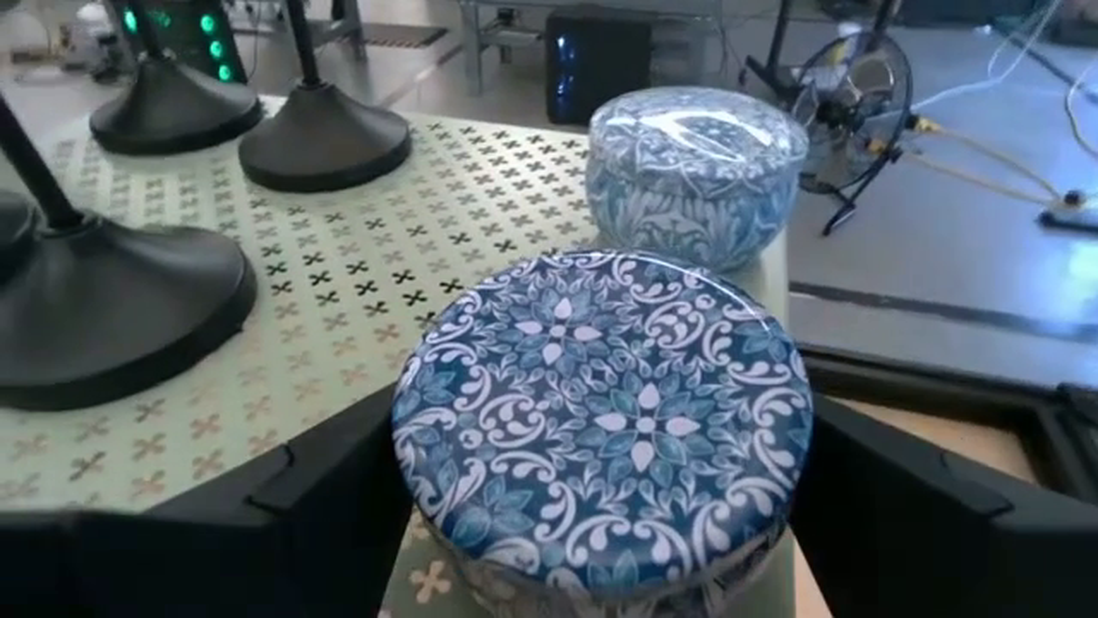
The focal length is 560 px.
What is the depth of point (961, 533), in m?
0.060
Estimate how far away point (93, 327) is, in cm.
13.0
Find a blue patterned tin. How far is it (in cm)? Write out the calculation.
Location: (599, 412)
Endpoints: (393, 433), (812, 433)
Size in pixels = 812 - 393 = 419 px
True size: about 5.8 cm
Depth = focal length * true size / size in pixels = 560 * 5.8 / 419 = 7.8 cm
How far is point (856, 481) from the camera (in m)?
0.077
